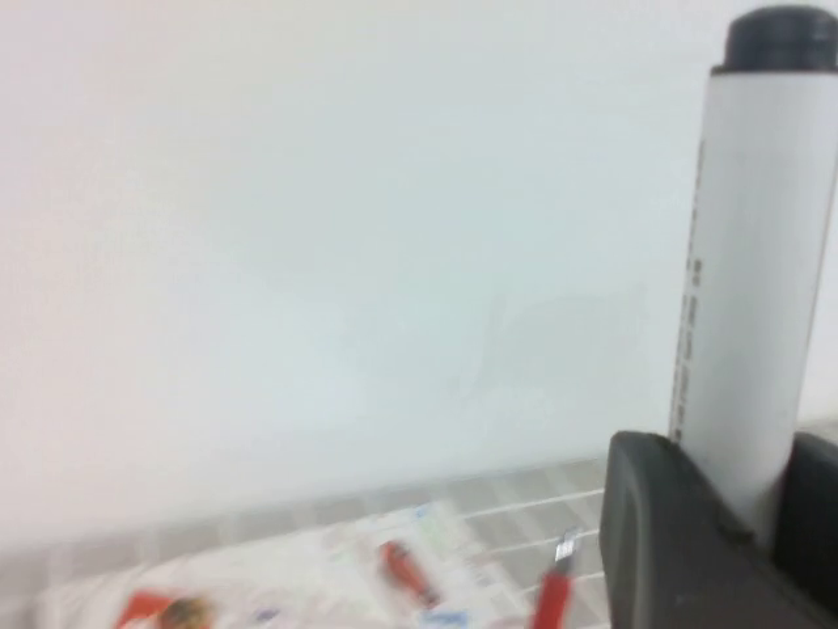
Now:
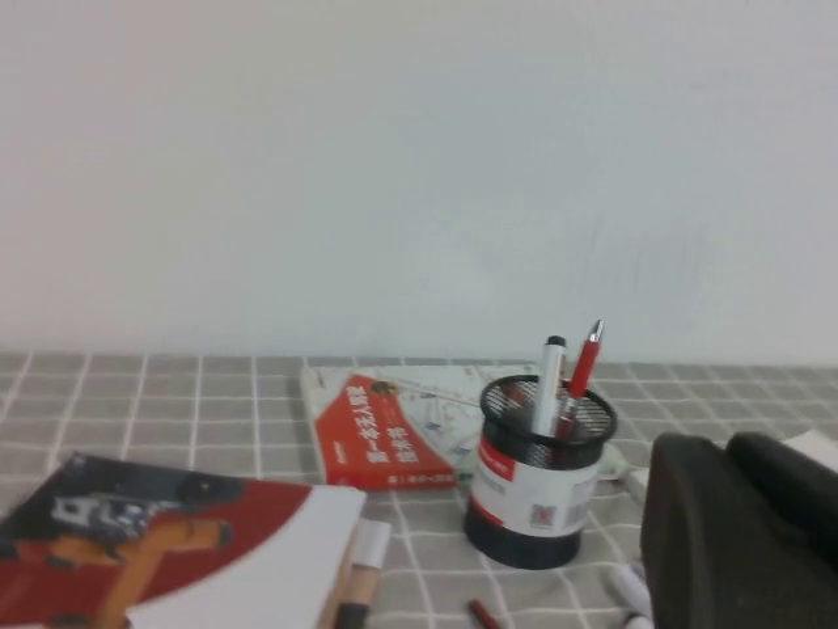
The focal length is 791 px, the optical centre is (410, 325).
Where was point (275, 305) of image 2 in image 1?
out of view
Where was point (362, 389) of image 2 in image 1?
[147, 625]
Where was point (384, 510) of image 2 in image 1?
out of view
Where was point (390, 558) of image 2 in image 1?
out of view
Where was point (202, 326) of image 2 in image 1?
out of view
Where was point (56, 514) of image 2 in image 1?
out of view
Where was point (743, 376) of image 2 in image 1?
hidden
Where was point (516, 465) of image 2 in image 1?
out of view
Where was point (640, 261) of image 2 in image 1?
[558, 329]
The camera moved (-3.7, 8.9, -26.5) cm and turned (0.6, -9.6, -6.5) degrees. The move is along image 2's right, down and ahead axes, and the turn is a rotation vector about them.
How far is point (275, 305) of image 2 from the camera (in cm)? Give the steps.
In image 1: out of view, so can't triangulate
Depth by eye ≈ 74.4 cm
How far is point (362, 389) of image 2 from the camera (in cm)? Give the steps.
In image 1: (147, 625)
Lens distortion: small
With the camera's turn undone = (147, 625) rotated by (-0.6, 9.6, 6.5) degrees = (256, 598)
Parallax in y = 598 − 389 = 209 px
Pixels from centre = 598 − 325 = 273 px
Depth = (focal length × move down − pixels from centre × move ahead) / parallax = (791 × 8.9 − 273 × (-26.5)) / 209 = (7039.9 − (-7234.5)) / 209 = 14274.4 / 209 = 68.3 cm
